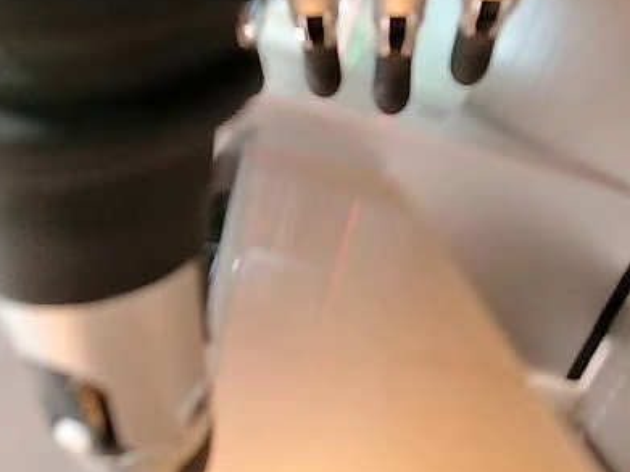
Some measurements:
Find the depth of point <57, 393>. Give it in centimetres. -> about 10 centimeters
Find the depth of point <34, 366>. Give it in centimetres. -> about 9 centimeters
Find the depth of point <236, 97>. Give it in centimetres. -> about 7 centimeters
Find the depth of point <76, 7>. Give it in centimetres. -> about 5 centimeters
